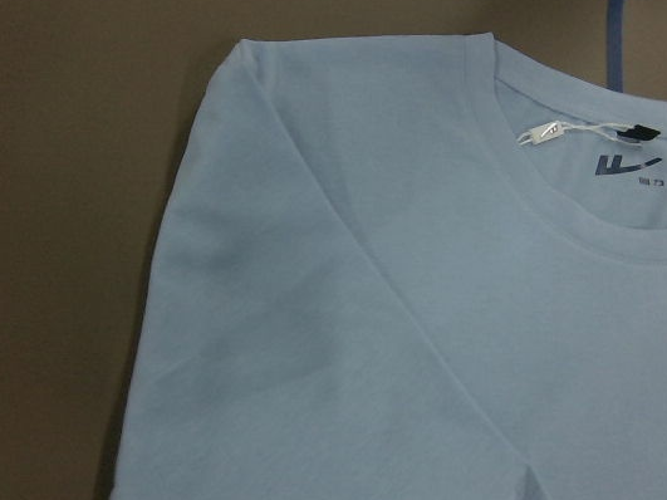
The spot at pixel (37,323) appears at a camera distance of 21.9 centimeters.
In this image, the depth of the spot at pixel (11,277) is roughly 22.2 centimeters.
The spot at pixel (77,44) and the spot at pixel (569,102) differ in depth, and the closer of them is the spot at pixel (77,44).
